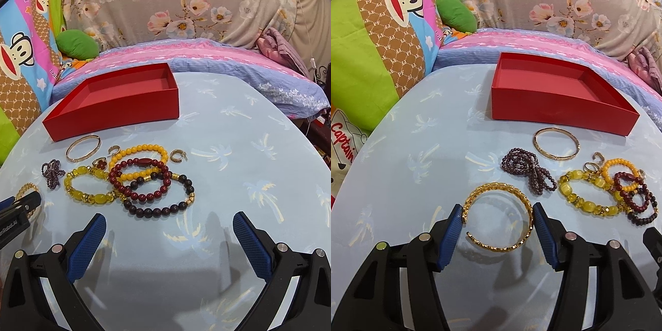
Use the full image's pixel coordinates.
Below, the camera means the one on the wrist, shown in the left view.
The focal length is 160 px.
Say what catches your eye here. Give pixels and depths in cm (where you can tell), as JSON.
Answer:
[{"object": "yellow bead bracelet", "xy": [87, 188]}, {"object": "plain gold bangle", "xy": [82, 148]}, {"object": "purple bead string", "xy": [52, 172]}, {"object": "table", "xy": [245, 178], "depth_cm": 15.7}, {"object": "empty red box", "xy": [117, 112], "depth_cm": 22.1}]

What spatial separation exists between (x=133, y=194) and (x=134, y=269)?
0.070m

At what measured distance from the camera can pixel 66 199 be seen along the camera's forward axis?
0.161m

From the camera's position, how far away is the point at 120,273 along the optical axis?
105mm

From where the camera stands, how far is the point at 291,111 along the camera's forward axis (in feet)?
1.469

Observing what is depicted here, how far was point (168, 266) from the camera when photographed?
10.8 centimetres

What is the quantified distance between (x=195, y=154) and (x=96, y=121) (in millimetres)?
162

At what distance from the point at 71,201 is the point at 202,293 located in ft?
0.539

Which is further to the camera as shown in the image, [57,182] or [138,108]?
[138,108]

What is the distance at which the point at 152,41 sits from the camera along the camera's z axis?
941mm

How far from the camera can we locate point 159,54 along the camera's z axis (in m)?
0.577

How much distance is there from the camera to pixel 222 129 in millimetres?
217

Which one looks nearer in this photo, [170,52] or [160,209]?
[160,209]

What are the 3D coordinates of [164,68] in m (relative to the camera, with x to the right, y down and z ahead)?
(-0.004, -0.266, 0.374)

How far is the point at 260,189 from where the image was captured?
0.145 m

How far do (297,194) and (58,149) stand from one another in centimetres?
35.8

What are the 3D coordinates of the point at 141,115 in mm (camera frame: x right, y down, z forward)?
(-37, -75, 231)

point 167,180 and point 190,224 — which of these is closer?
point 190,224
